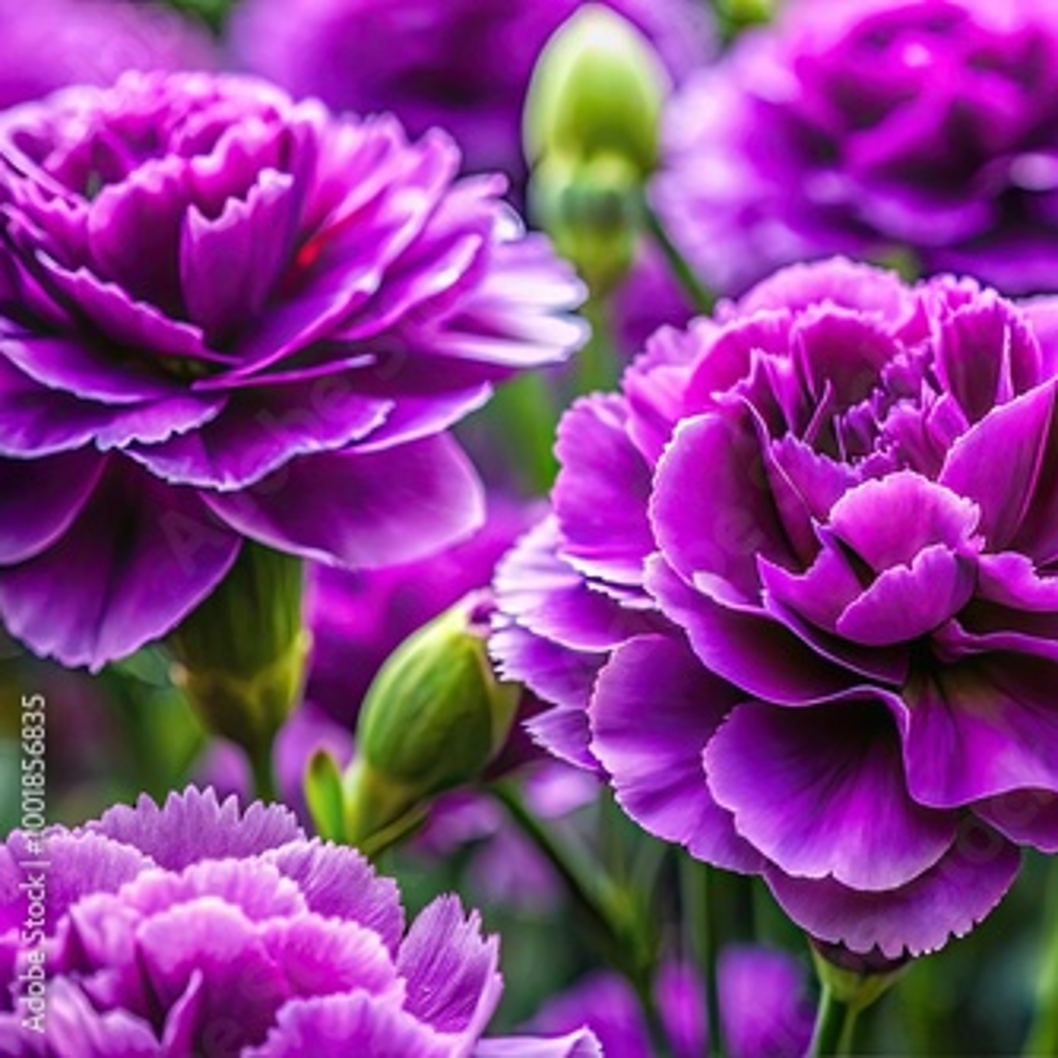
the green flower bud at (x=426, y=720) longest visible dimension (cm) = 2.5
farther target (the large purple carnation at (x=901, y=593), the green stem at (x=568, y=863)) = green stem
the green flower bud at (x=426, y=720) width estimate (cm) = 1.2
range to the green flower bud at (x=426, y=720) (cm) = 29.1
